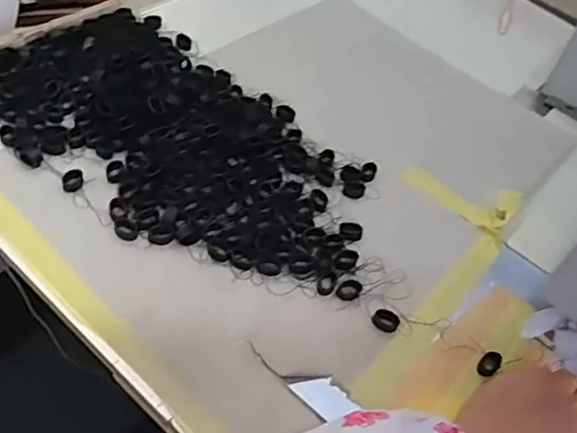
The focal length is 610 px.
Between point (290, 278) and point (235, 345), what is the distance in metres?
0.077

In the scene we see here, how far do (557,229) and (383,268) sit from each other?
0.660 feet

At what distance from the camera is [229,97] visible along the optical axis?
61.7 cm

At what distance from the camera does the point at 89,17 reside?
66.2 centimetres

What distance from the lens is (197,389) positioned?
433mm

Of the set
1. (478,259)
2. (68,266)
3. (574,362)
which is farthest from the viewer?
(478,259)

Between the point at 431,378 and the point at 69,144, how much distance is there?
1.217 feet

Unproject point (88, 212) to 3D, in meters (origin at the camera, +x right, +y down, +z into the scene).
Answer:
(-0.166, -0.004, 0.503)

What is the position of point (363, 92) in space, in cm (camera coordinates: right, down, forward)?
(9.4, -15.7, 76.5)

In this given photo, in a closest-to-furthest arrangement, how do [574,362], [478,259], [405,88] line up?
[574,362], [478,259], [405,88]

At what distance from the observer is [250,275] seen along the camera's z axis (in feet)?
1.628

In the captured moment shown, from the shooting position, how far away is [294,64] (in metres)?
0.831

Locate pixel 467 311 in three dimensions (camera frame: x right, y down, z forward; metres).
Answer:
(0.146, 0.078, 0.496)

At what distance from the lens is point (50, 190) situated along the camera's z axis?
509 mm

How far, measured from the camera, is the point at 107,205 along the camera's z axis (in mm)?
507

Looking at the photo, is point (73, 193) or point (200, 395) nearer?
point (200, 395)

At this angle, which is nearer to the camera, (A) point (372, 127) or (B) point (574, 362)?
(B) point (574, 362)

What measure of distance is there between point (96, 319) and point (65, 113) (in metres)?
0.219

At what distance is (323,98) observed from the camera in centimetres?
81.3

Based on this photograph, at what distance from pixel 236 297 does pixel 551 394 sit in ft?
0.789

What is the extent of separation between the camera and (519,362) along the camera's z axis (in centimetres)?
48.2

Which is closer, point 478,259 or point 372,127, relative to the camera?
point 478,259

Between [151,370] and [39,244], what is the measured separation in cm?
13.9
